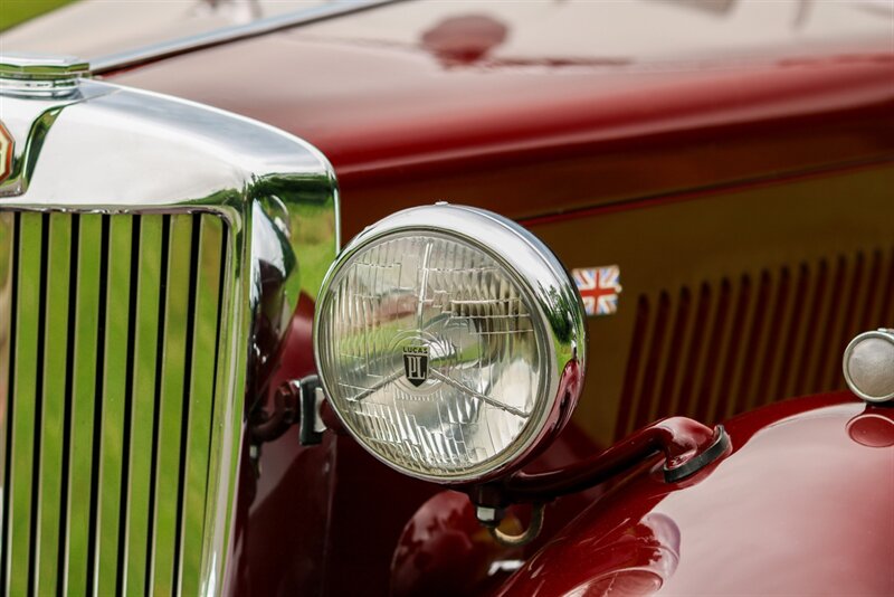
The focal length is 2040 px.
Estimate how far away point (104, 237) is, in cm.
156.8
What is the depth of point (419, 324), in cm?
142.9
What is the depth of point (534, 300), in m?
1.397
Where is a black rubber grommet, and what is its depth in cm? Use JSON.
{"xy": [700, 458], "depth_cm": 148.7}
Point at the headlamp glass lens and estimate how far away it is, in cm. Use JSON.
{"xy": [431, 353], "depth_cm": 142.4}
